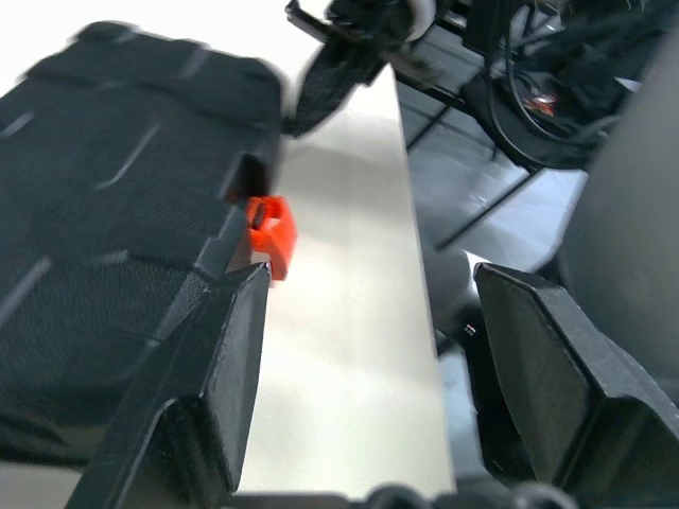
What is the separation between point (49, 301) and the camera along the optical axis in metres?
0.126

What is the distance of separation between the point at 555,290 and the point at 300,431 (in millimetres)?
137

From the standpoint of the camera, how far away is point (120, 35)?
0.230m

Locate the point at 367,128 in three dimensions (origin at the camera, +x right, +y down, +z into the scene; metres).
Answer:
(0.024, -0.107, 0.348)

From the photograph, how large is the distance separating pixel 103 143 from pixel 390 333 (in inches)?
6.47

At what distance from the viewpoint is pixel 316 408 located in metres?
0.190

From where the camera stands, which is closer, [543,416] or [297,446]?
[543,416]

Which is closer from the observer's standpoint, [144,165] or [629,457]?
[629,457]

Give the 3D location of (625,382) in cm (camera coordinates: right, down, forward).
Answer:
(4.3, 1.9, 6.1)

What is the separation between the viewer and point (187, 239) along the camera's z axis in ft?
0.495

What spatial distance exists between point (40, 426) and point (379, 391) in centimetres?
13.7

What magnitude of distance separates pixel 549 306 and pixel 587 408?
19 millimetres

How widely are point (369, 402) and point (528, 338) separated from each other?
0.135 meters

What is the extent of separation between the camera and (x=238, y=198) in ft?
0.630

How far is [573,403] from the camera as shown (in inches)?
2.54

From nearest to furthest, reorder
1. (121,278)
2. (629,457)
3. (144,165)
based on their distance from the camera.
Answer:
(629,457)
(121,278)
(144,165)

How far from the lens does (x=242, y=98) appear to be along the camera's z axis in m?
0.223

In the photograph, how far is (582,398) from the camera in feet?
0.205

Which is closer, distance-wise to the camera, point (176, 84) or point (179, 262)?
point (179, 262)

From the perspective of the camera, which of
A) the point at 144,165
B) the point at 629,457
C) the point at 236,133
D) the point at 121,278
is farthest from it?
the point at 236,133

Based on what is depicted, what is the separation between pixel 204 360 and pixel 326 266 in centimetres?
18.1

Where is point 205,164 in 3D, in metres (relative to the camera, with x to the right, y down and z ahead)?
(-0.058, -0.040, 0.180)

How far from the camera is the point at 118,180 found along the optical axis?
162 millimetres
